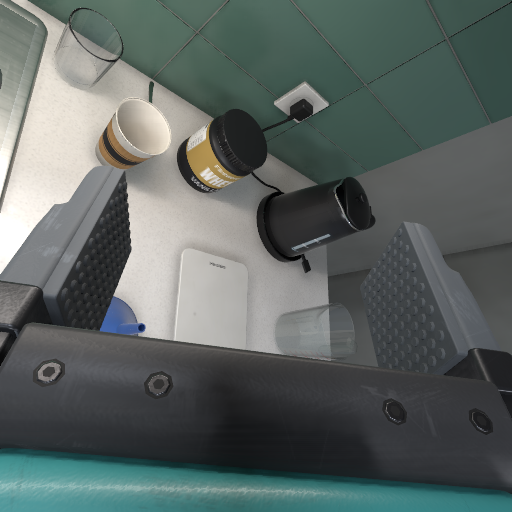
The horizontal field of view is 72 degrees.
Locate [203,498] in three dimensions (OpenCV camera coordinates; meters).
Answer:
(-0.007, 0.034, 0.050)

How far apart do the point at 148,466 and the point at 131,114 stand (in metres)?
0.595

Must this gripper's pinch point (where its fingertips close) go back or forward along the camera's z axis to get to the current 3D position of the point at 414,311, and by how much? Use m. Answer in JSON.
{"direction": "back", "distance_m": 0.024}

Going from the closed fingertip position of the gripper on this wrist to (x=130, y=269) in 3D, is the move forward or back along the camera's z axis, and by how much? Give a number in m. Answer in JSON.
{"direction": "forward", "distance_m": 0.454}

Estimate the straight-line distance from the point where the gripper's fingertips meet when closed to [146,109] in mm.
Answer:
507

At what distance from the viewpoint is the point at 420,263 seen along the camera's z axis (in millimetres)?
109

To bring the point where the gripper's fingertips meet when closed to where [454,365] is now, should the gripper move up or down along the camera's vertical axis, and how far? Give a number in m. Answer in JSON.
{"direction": "down", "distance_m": 0.036}

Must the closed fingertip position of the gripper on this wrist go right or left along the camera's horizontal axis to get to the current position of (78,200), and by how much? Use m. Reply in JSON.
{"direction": "left", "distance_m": 0.050}

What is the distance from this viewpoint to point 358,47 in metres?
0.615

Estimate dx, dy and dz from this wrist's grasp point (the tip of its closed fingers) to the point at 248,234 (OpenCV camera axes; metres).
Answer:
(-0.019, -0.042, 0.679)

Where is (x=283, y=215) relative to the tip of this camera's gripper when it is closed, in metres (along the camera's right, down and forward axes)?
(0.061, -0.085, 0.667)

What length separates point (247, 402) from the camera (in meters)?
0.061

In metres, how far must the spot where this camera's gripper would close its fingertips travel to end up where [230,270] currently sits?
0.595

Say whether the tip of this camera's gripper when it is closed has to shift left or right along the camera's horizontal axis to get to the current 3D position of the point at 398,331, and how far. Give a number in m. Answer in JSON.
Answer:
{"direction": "right", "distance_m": 0.045}

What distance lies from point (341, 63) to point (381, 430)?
0.715 meters

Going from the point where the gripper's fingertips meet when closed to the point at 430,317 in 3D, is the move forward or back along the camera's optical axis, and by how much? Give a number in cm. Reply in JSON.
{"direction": "back", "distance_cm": 3.1}

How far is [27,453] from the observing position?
51 mm

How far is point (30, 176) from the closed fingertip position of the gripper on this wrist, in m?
0.507

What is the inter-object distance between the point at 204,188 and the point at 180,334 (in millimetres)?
292

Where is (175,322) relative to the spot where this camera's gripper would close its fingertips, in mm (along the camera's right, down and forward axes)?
(-141, 123, 478)
